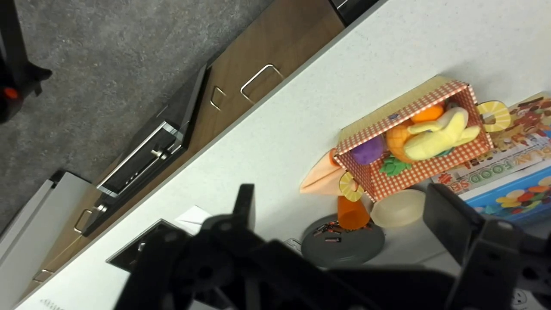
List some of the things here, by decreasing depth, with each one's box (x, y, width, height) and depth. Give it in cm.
- black oven: [75, 65, 132, 171], 102.5 cm
- dark gray plate: [301, 214, 84, 54], 94.9 cm
- beige bowl: [370, 189, 56, 39], 86.1 cm
- orange plastic cup: [337, 196, 33, 34], 77.3 cm
- peach cloth: [300, 149, 46, 47], 76.8 cm
- red checkered basket: [334, 76, 158, 126], 70.3 cm
- green plush vegetable: [379, 155, 33, 22], 68.8 cm
- purple plush vegetable: [351, 135, 33, 30], 66.3 cm
- orange plush fruit: [386, 120, 29, 43], 62.9 cm
- play food set box: [466, 161, 85, 62], 59.8 cm
- play food set box: [432, 93, 119, 101], 59.2 cm
- orange plush fruit: [410, 104, 34, 20], 56.7 cm
- yellow plush banana: [404, 107, 76, 54], 55.8 cm
- play food set box: [334, 76, 174, 126], 55.2 cm

